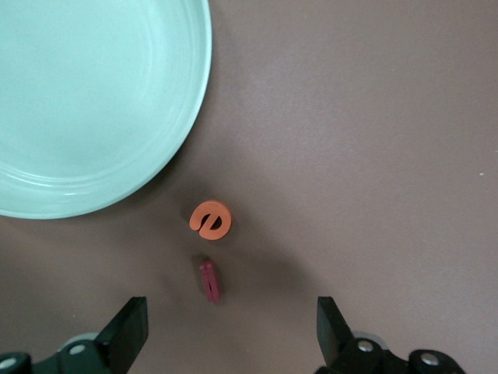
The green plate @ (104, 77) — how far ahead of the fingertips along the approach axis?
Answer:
roughly 3.1 centimetres
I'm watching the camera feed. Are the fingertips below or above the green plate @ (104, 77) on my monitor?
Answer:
below
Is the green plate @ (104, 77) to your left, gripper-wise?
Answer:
yes
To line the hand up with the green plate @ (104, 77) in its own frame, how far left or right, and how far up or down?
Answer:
left by 8.0 centimetres and up by 12.9 centimetres
